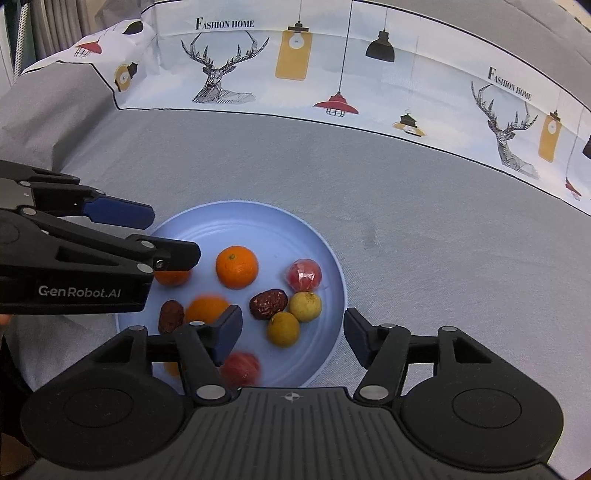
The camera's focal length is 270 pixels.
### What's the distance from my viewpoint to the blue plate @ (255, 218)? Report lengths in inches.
10.9 in, roughly.

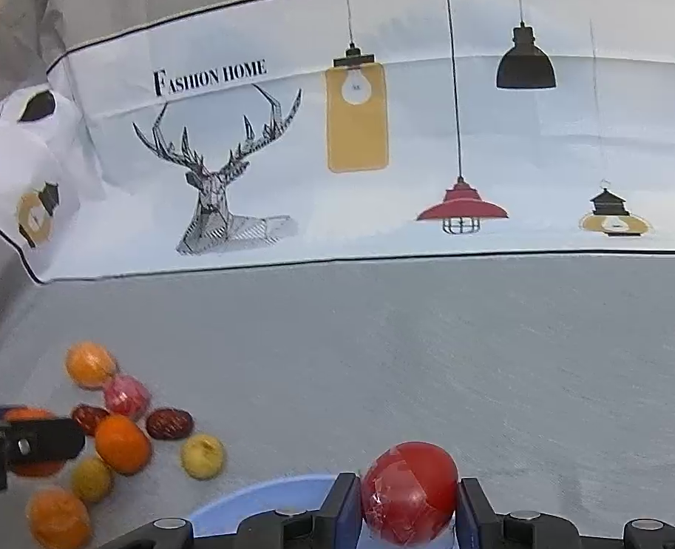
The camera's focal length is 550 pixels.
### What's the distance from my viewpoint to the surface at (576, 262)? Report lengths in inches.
16.1 in, roughly.

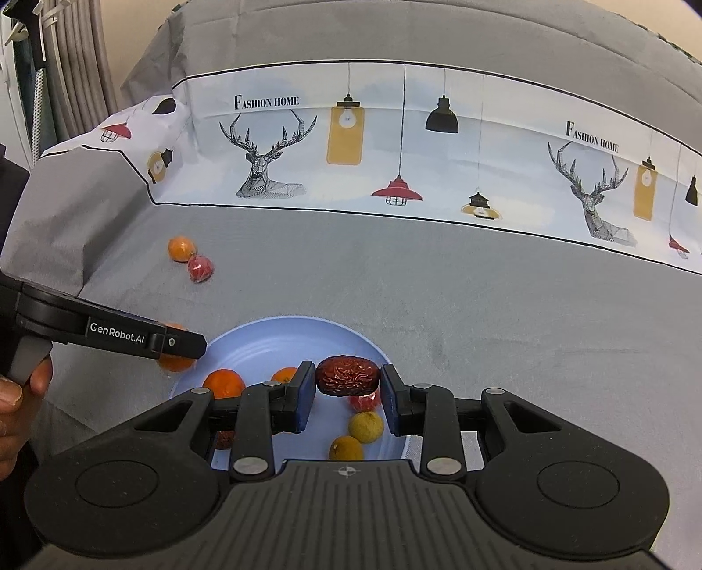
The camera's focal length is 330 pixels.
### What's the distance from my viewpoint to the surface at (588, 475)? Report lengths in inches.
1.8 in, roughly.

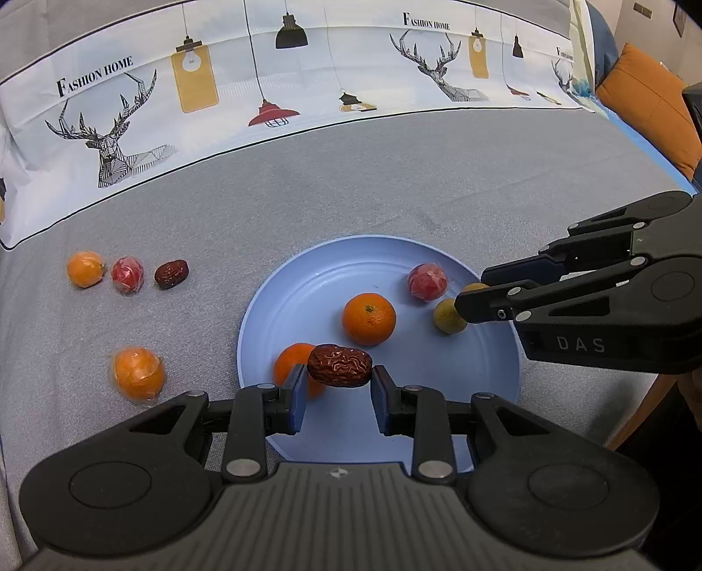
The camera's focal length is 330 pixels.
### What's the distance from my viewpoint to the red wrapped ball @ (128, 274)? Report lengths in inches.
9.5 in, roughly.

